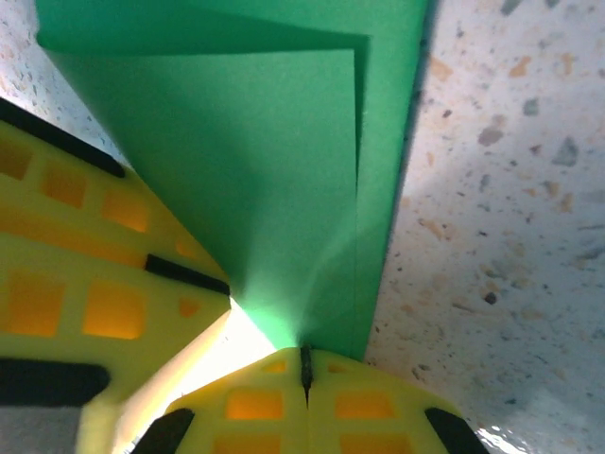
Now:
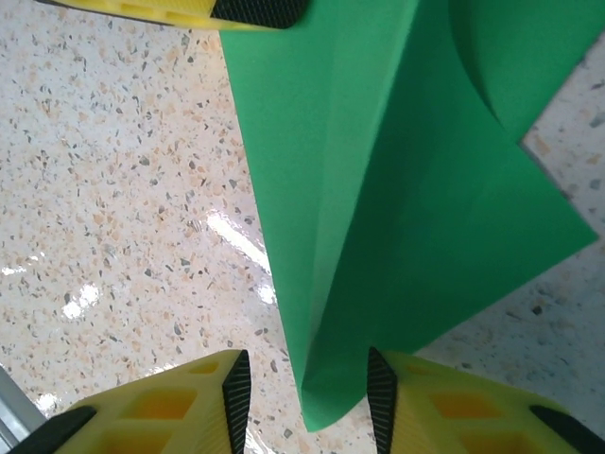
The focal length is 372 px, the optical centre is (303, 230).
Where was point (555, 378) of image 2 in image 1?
[534, 380]
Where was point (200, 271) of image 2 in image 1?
hidden
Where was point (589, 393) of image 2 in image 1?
[583, 398]
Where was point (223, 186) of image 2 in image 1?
hidden
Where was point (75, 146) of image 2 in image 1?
hidden
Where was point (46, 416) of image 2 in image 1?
hidden
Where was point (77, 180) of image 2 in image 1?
hidden
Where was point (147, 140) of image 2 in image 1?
hidden
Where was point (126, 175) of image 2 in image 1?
hidden
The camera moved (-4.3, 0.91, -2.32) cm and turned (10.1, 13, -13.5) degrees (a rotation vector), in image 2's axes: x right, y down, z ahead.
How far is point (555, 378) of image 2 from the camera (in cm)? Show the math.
In image 1: (534, 380)
Lens distortion: small
Without the rotation = (534, 380) rotated by (-10.1, -13, 13.5) degrees = (400, 485)
Disparity in x = 400 - 555 = -155 px
Pixels from centre = 400 - 303 = 97 px
Depth = (focal length · move right - pixels from centre · move ahead) / disparity = (372 · (-4.3) - 97 · (-2.32)) / (-155) = (-1599.6 - (-225.04)) / (-155) = -1374.56 / (-155) = 8.9 cm
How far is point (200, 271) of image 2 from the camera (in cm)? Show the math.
In image 1: hidden, so can't triangulate
Depth by eye ≈ 12.5 cm
